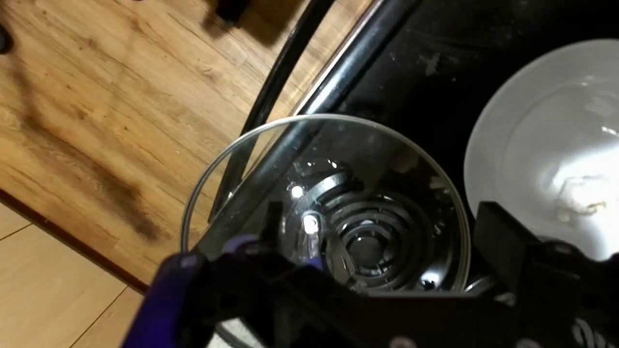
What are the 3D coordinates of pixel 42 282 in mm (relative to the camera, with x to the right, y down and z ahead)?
(-878, 350, 1160)

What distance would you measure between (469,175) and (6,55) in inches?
62.17

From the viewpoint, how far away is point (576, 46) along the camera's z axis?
317 millimetres

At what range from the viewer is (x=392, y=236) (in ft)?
1.245

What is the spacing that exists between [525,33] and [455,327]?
34.0cm

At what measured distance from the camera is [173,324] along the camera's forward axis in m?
0.083

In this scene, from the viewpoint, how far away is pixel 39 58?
1246 mm

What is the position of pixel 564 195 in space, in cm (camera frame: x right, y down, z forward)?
(25.6, 2.0, 36.0)

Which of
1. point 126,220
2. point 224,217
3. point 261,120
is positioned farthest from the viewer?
point 126,220

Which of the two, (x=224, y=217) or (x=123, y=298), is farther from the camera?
(x=123, y=298)

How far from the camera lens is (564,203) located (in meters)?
0.362

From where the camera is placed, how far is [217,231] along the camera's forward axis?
394 millimetres

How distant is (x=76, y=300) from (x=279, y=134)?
1.211 metres

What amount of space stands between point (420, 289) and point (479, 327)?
0.332 meters

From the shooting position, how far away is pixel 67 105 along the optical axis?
1.291 metres

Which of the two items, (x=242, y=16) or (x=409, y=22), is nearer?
(x=409, y=22)

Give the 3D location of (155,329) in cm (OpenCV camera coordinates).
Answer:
(-3.6, 3.6, 8.2)

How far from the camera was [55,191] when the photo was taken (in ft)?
4.548

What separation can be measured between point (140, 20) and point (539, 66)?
49.23 inches

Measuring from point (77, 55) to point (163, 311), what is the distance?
1.461 m

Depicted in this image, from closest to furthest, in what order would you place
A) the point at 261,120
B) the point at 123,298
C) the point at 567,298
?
the point at 567,298 → the point at 261,120 → the point at 123,298

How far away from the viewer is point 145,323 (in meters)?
0.084

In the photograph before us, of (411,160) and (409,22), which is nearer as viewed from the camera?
(409,22)
